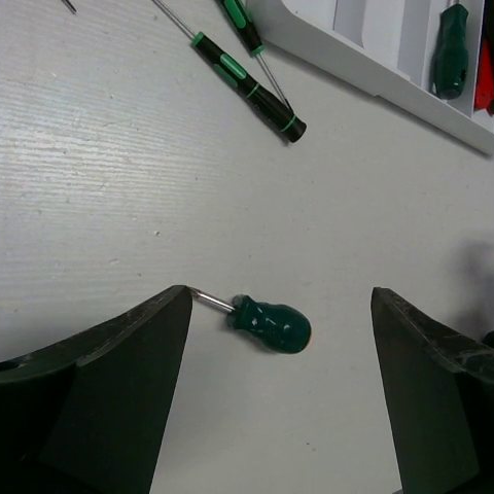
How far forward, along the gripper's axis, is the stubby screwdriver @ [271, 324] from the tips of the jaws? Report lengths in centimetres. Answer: It's 5.5 centimetres.
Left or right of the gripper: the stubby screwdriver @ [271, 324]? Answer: I'd say left.
